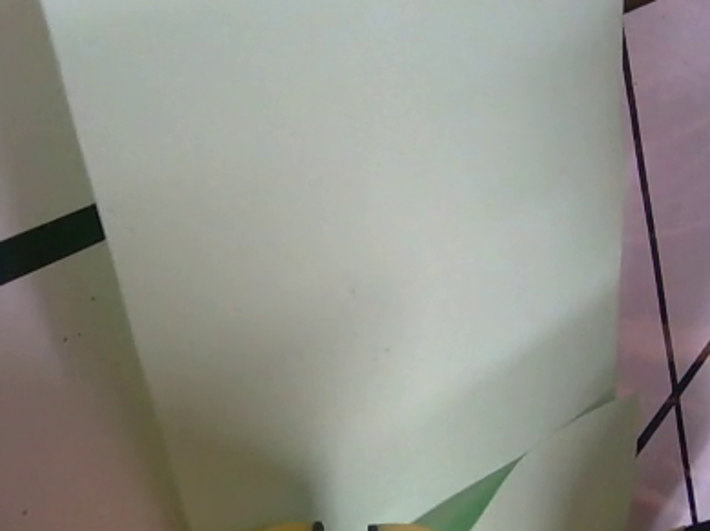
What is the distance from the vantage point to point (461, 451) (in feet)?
0.380

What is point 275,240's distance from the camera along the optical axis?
0.089 metres

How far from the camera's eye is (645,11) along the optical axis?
0.174 m

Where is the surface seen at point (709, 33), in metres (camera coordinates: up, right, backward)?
(0.064, 0.099, -0.204)

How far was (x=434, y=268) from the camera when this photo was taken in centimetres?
11.0

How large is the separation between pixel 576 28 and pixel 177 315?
4.00 inches

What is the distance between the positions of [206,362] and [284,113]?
3.3cm

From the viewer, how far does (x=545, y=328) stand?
13.2 centimetres

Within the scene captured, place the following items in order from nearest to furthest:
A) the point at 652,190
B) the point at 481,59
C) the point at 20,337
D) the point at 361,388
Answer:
the point at 20,337, the point at 361,388, the point at 481,59, the point at 652,190

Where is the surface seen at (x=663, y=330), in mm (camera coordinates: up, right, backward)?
(-17, 79, -186)

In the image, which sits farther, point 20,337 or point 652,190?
point 652,190

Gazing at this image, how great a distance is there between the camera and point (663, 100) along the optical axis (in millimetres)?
183

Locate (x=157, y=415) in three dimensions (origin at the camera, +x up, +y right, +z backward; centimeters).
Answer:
(-1.7, -2.3, -8.1)

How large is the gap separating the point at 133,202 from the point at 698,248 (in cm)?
17.2

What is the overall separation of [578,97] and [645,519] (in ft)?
0.354

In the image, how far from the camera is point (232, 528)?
8.8cm

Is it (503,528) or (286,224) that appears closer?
(286,224)

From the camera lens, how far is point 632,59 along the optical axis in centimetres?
17.0

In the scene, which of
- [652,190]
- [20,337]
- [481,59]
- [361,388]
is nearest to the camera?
[20,337]

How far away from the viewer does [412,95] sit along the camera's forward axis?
107 millimetres

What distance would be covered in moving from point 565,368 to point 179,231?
8.6 cm

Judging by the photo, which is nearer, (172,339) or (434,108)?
(172,339)

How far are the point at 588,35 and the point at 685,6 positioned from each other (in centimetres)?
6.5
